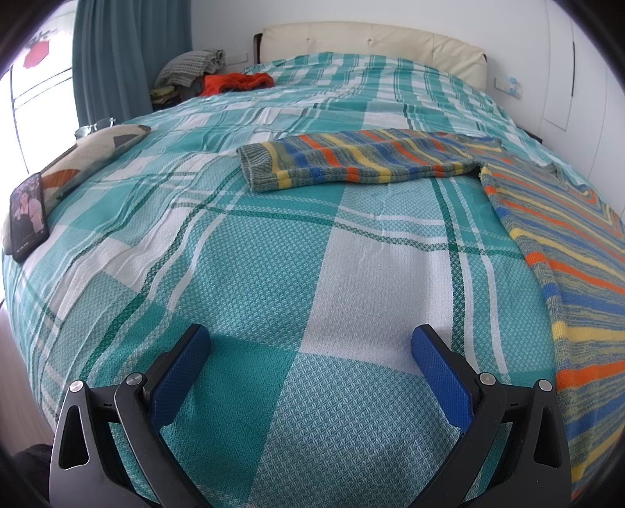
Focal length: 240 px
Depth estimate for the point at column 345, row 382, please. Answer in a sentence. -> The depth is 7.9 cm.
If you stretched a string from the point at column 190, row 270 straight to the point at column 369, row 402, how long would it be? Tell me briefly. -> Roughly 10.5 cm in a straight line.
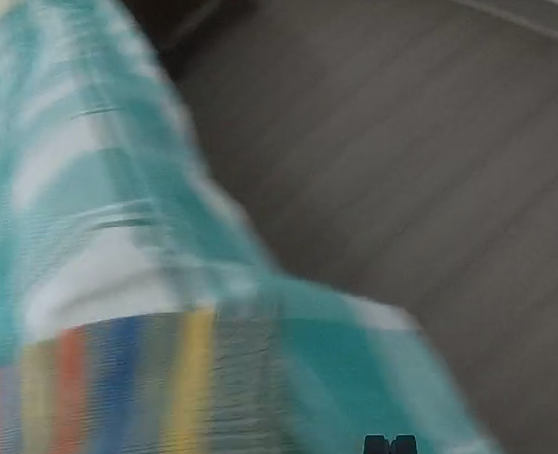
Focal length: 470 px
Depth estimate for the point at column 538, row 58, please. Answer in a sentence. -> The depth is 72.0 cm.
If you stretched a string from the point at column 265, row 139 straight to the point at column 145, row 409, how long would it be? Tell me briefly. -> Roughly 94.9 cm in a straight line.
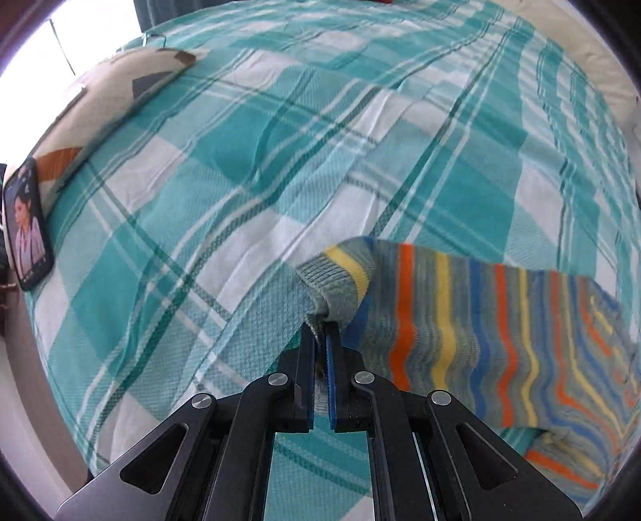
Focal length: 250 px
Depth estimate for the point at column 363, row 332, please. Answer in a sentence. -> The depth is 12.5 cm.
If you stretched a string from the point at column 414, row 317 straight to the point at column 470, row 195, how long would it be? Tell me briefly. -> Roughly 10.8 cm in a straight line.
